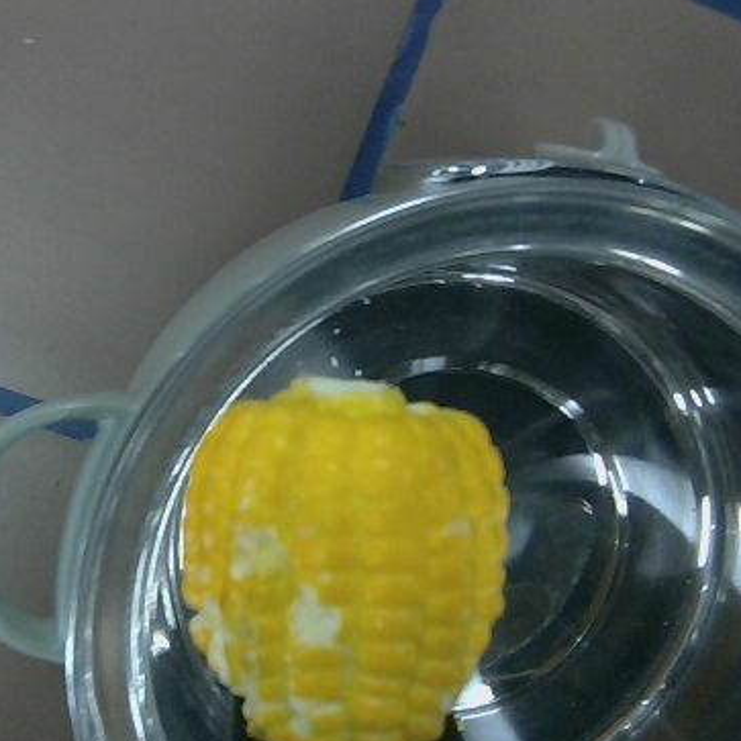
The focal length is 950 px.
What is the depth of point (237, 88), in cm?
35.4
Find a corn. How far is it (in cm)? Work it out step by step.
Position in the image: (343, 523)
Edge pixels: (191, 627), (489, 635)
Span in the image = sqrt((489 - 191)^2 + (635 - 627)^2) = 298 px
True span ≈ 4.3 cm
Distance = focal length * true span / span in the image = 950 * 4.3 / 298 = 13.7 cm
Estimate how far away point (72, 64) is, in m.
0.35
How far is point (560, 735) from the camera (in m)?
0.34
